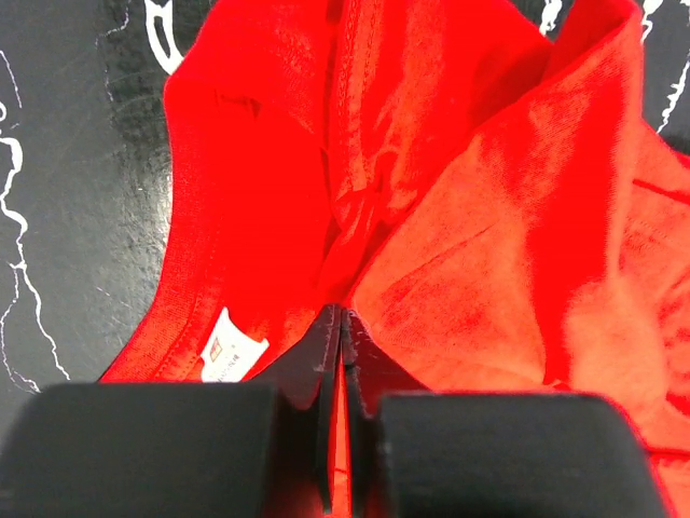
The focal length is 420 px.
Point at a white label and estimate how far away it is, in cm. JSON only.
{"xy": [231, 353], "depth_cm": 15.8}
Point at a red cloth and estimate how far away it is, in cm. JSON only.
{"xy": [421, 164], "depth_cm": 14.8}
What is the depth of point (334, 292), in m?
0.16
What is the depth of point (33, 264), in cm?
14.3
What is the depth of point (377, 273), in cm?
15.8
